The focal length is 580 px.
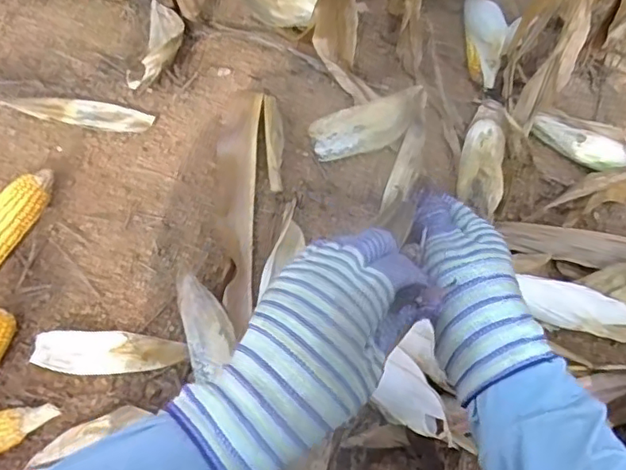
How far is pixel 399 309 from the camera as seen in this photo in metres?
0.301

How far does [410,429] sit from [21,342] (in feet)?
1.600

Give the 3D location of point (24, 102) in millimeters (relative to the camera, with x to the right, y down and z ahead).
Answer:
(-393, -181, 812)

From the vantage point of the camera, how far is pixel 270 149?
776mm

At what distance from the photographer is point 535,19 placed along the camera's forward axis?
73.4 centimetres

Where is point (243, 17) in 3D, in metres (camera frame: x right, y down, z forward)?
(-0.107, -0.340, 0.908)

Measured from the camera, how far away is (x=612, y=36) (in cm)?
81.2

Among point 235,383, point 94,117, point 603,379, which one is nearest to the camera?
point 235,383

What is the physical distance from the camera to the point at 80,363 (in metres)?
0.718

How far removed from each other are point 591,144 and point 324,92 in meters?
0.372

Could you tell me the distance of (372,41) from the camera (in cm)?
89.0

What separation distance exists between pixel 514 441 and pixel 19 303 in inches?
26.12

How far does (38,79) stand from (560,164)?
0.735 metres

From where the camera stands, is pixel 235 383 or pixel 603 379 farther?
pixel 603 379

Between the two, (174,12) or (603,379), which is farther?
(174,12)

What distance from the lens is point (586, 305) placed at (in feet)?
2.250

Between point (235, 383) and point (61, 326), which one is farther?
point (61, 326)

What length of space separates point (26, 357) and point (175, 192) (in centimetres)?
27.2

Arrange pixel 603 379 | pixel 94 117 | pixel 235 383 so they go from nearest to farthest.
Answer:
pixel 235 383 < pixel 603 379 < pixel 94 117

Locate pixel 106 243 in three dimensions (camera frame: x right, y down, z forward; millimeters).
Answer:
(-270, 11, 775)

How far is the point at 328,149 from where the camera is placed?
0.787 m

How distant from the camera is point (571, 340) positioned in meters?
0.733
